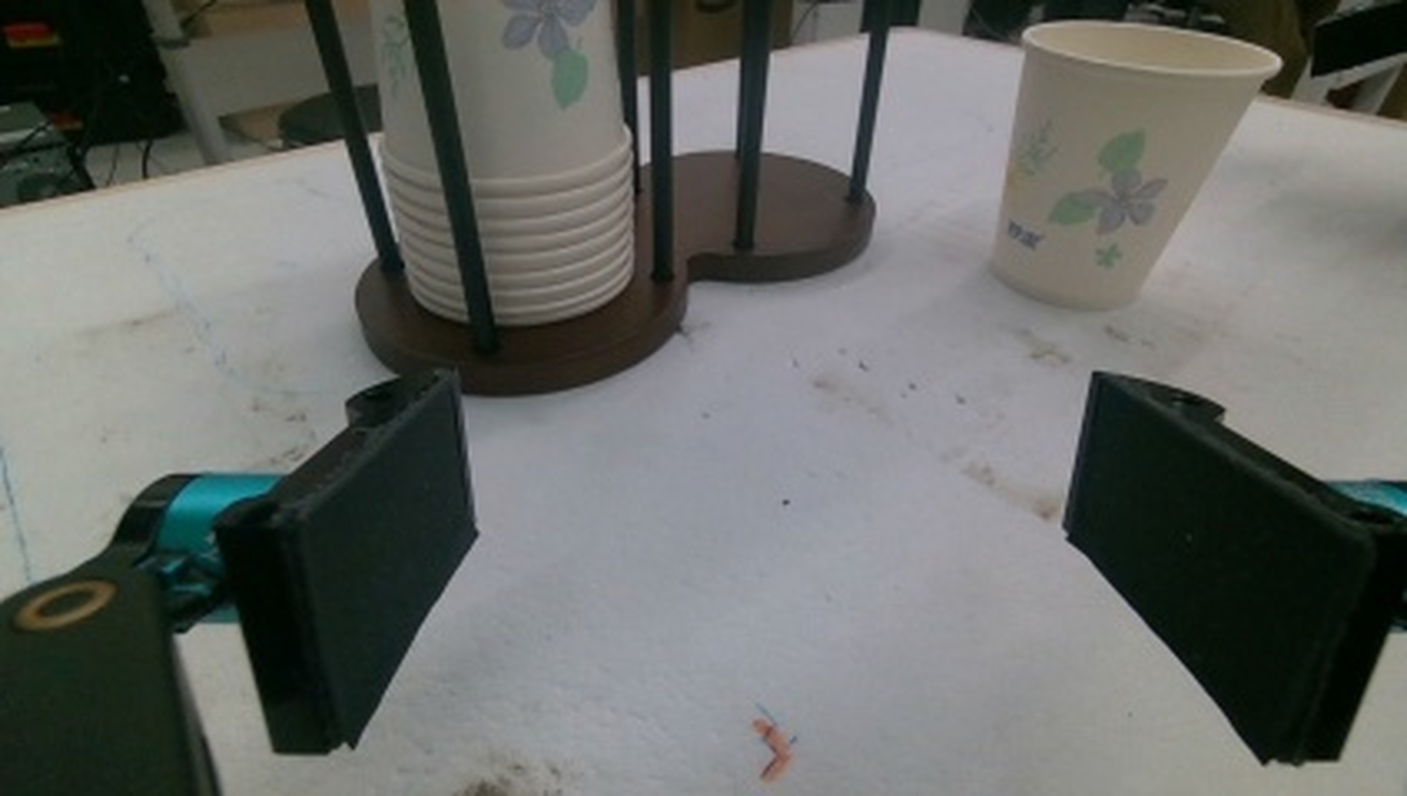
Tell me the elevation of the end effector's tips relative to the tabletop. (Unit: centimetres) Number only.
5.1
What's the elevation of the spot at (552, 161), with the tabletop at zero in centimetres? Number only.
5.9
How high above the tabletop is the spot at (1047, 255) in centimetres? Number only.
1.7
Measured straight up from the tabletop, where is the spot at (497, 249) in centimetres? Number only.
3.7
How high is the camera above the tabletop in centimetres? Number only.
12.6
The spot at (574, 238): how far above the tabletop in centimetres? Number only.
3.8
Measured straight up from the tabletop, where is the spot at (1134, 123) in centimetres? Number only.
6.5
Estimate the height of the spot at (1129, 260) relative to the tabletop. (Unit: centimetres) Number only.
1.9
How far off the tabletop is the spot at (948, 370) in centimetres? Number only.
0.0
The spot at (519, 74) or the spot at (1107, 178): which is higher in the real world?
spot at (519, 74)
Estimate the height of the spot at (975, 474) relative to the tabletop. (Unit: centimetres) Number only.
0.0
